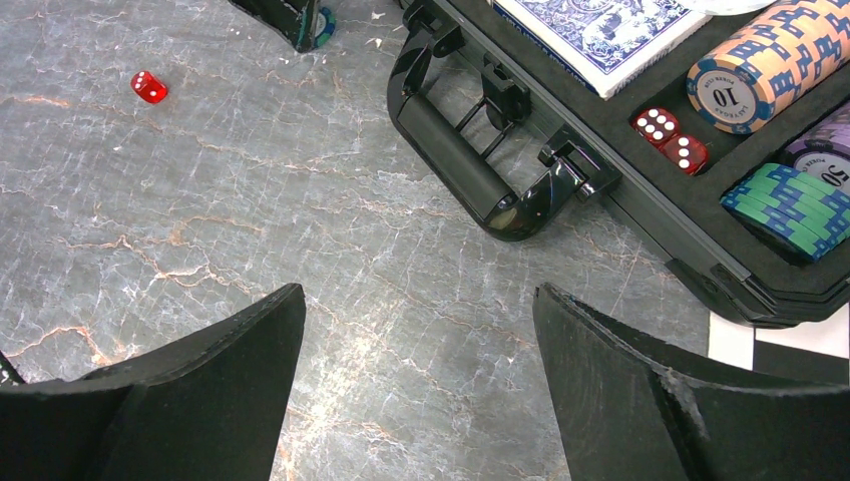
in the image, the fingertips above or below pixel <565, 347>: Above.
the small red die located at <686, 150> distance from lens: 7 inches.
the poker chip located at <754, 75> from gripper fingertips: 6 inches.
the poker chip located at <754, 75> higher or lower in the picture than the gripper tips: Higher.
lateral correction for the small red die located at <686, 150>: Right.
